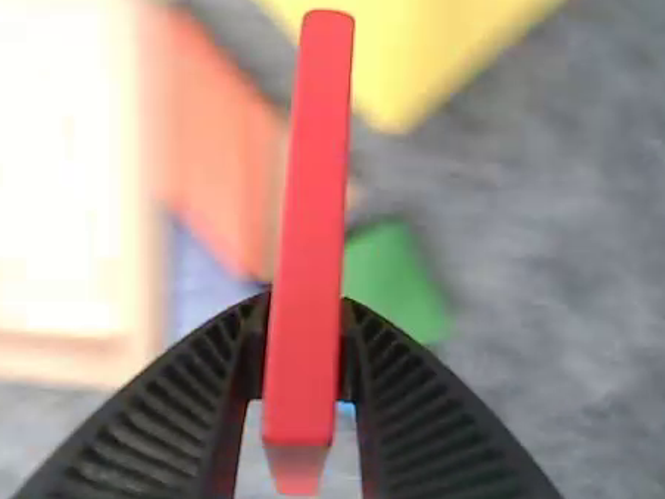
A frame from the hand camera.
### Please tell me the depth of the surface at (205, 91) as seen from the camera.
Options: 36 cm | 71 cm | 142 cm | 18 cm
18 cm

### distance from the surface at (439, 240) to the surface at (190, 208)?
Options: 4 cm | 7 cm
7 cm

### Under 50 cm from the camera, the surface at (190, 208)?
Options: Yes | No
Yes

### Straight-line distance, the surface at (487, 162) to the surface at (205, 91)?
Options: 14 cm | 8 cm
8 cm

### distance from the surface at (91, 177) to the surface at (484, 362)?
Options: 30 cm | 13 cm | 20 cm
13 cm

### camera to the surface at (487, 162) distance pls
Options: 83 cm | 19 cm | 39 cm
19 cm

### Compute the depth of the surface at (211, 147) in camera coordinates.
Options: 18 cm | 9 cm | 39 cm
18 cm

### Under 30 cm from the camera, the surface at (91, 177)?
Options: Yes | No
Yes

